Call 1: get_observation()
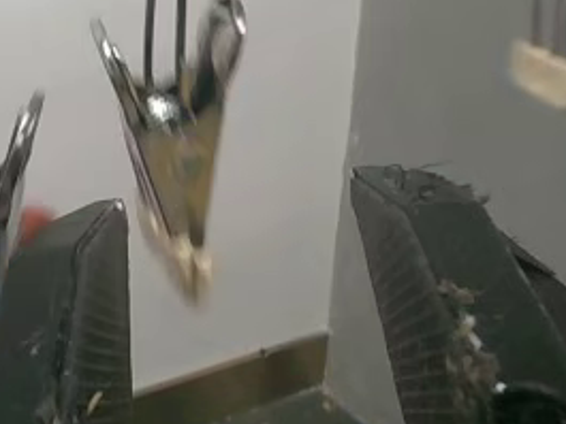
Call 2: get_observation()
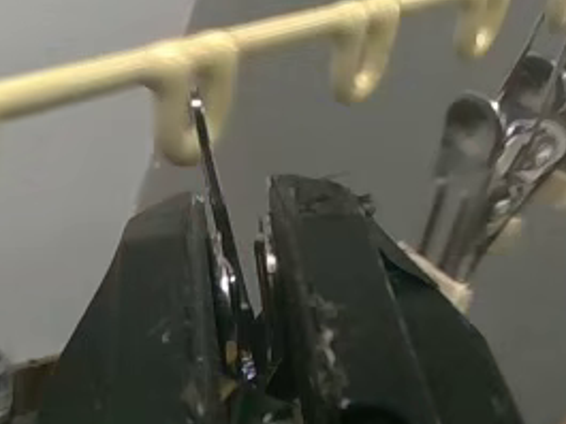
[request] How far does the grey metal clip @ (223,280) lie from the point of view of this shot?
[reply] 8.8 centimeters.
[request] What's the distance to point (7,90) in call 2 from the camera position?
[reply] 9.8 centimeters, roughly.
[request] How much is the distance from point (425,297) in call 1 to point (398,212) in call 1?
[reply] approx 1.2 centimeters
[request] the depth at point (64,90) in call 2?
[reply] It's about 10.4 centimeters away.
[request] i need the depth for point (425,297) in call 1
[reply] The depth is 7.8 centimeters.
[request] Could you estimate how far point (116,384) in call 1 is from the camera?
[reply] 8.6 centimeters, roughly.
